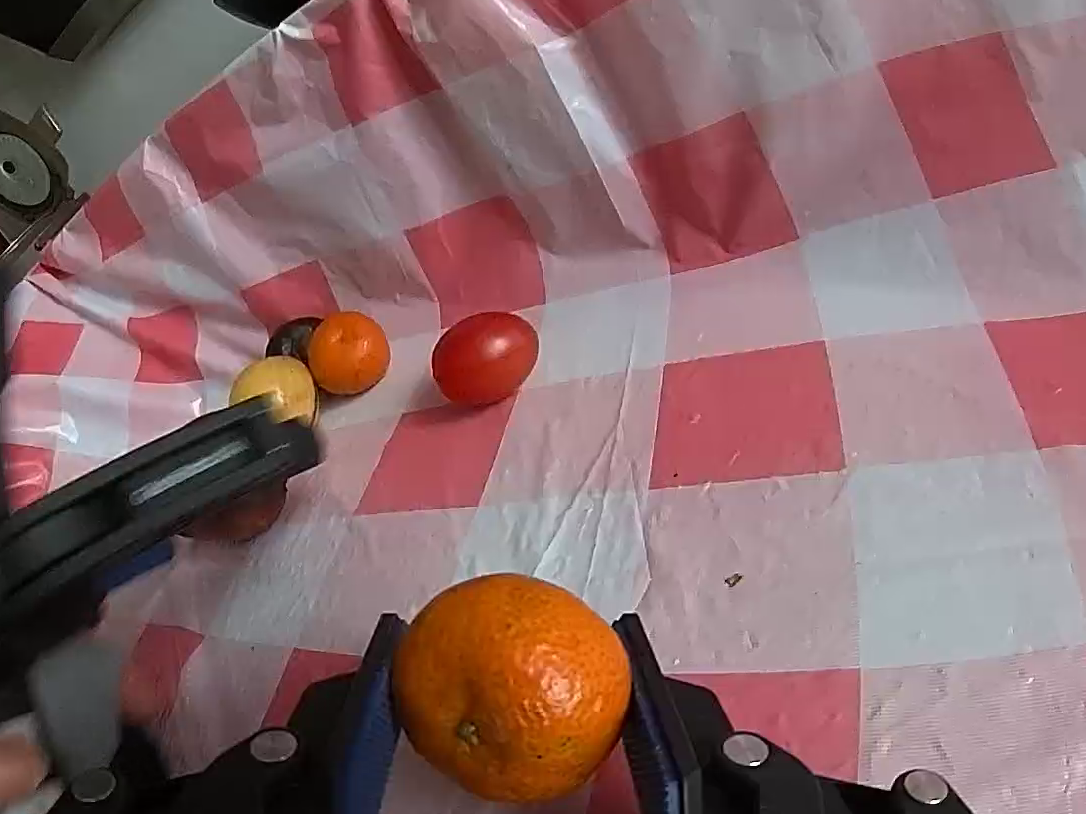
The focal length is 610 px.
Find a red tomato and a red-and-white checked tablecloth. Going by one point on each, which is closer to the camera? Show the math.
Red tomato: at (486, 357), depth ≈ 21.3 cm
Red-and-white checked tablecloth: at (954, 420), depth ≈ 13.2 cm
Compare the depths: 13.2 < 21.3
Closer: red-and-white checked tablecloth
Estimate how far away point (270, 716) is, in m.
0.174
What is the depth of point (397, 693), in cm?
9.9
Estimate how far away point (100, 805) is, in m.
0.060
